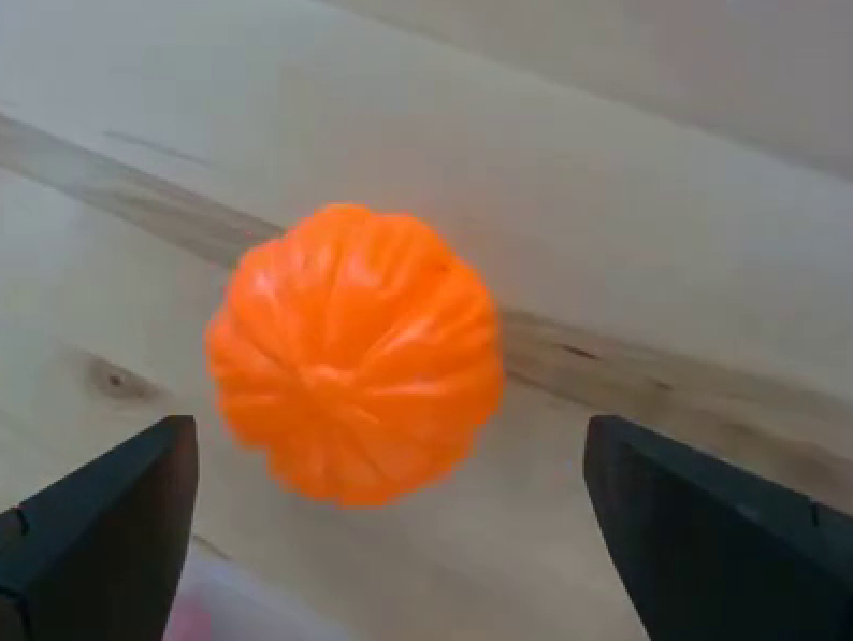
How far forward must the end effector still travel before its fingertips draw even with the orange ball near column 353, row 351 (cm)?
0.8 cm.
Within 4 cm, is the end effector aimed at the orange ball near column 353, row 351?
Yes.
